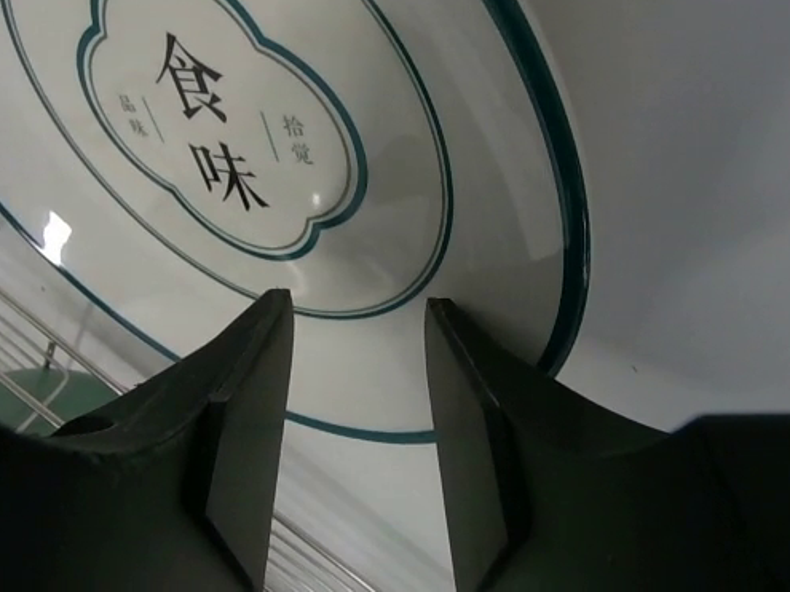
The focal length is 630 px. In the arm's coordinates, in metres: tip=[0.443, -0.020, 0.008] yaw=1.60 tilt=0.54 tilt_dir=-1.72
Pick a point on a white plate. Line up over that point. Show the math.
White plate: pixel (225, 96)
Where the gripper would land: (383, 268)
Offset right in the image ~ -0.041 m
Offset up in the image ~ 0.038 m
Image right, in the arm's axes = (cos(yaw), sin(yaw)) = (cos(1.60), sin(1.60)) = (-0.029, 1.000)
Image up, in the arm's axes = (-sin(yaw), cos(yaw)) = (-1.000, -0.029)
Move = offset right * image right + offset up * image up = -0.041 * (-0.029, 1.000) + 0.038 * (-1.000, -0.029) = (-0.037, -0.042) m
Goal = tip + move = (0.443, -0.020) + (-0.037, -0.042) = (0.406, -0.062) m
Distance to move = sqrt((-0.037)**2 + (-0.042)**2) = 0.056 m
Lined up before moving (within 0.02 m)? 0.056 >= 0.02, so no
